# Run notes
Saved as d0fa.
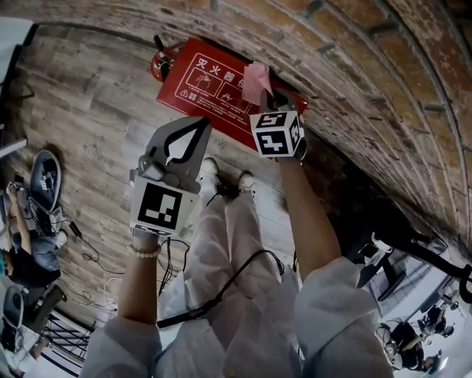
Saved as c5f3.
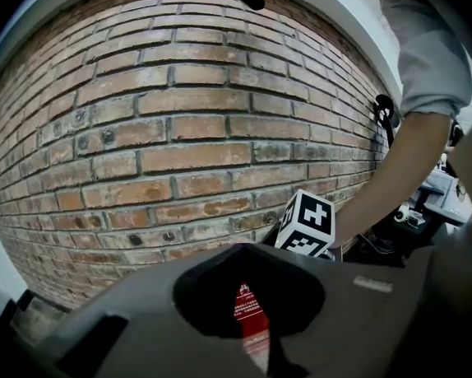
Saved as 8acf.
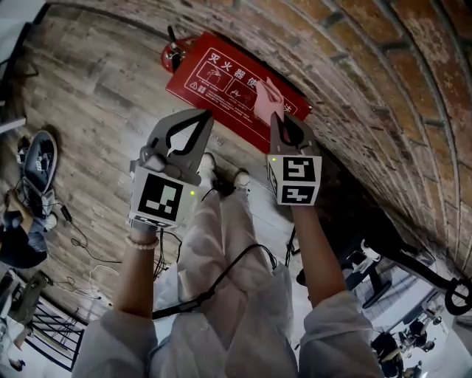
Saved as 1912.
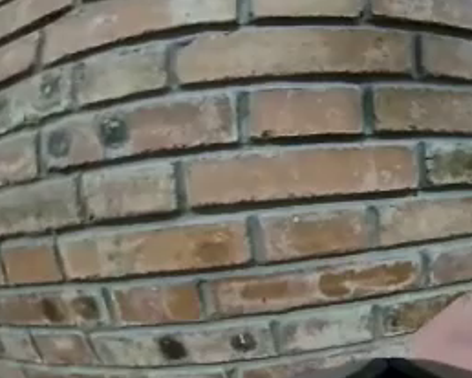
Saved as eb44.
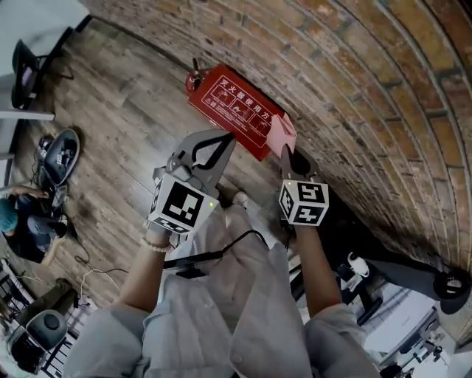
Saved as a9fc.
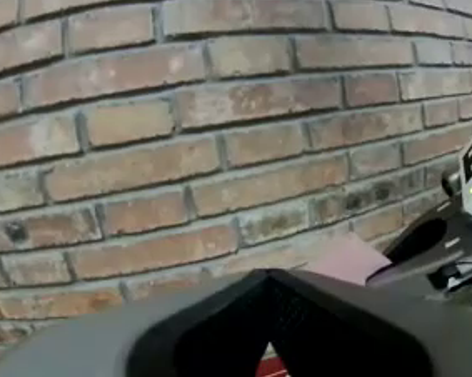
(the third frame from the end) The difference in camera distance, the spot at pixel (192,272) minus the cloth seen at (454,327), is 15.6 cm.
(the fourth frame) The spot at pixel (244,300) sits 29.6 cm from the camera.
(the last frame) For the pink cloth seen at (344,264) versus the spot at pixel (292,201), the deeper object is the spot at pixel (292,201).
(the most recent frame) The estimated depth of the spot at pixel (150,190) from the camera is 32.6 cm.
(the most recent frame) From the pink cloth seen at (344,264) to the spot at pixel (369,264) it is 2.4 cm.
